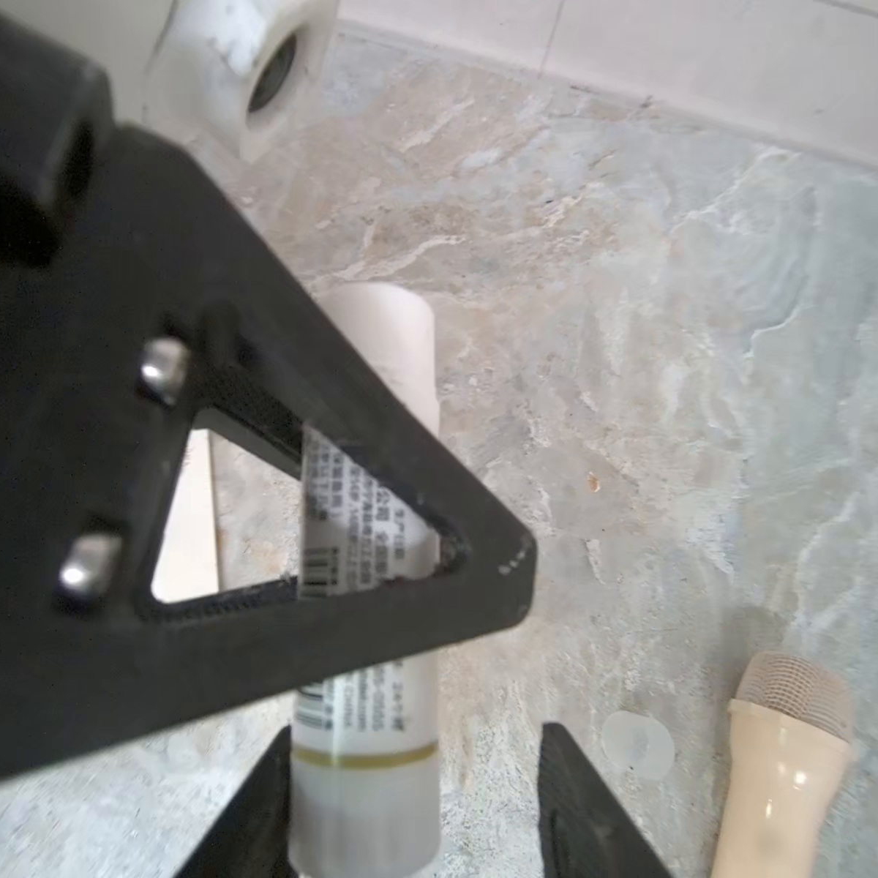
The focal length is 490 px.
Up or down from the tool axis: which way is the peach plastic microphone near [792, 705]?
down
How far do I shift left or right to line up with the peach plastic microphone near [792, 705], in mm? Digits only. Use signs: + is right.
177
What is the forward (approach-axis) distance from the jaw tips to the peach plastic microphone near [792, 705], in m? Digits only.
0.095
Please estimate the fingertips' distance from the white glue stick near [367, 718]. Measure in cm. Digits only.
2.6
